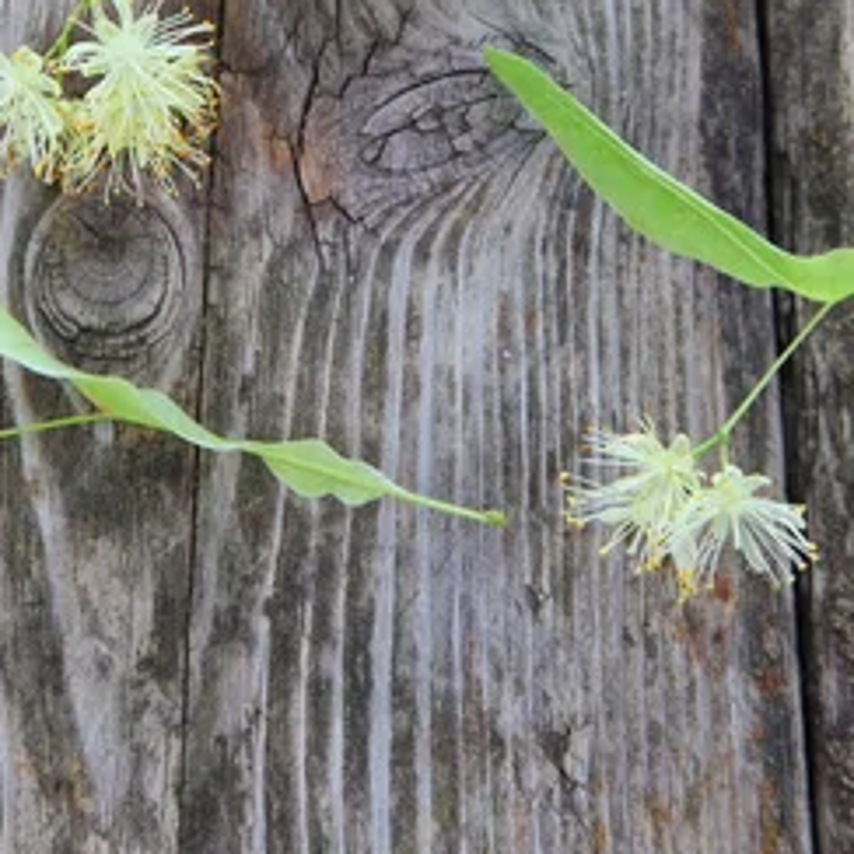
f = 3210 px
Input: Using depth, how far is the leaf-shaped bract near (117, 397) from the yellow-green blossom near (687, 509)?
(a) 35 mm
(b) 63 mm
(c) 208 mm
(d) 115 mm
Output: (b)
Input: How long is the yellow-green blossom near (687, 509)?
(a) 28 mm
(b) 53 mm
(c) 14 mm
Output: (a)
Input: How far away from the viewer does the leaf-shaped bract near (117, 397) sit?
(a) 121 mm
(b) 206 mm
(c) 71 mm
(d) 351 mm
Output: (d)
